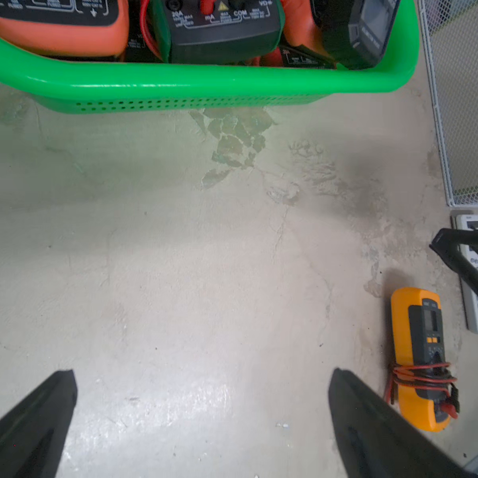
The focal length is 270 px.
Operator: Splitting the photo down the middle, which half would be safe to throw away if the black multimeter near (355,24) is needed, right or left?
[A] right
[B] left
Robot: [B] left
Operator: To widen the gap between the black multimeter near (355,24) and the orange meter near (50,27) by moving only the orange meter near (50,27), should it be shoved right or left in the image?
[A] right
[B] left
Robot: [B] left
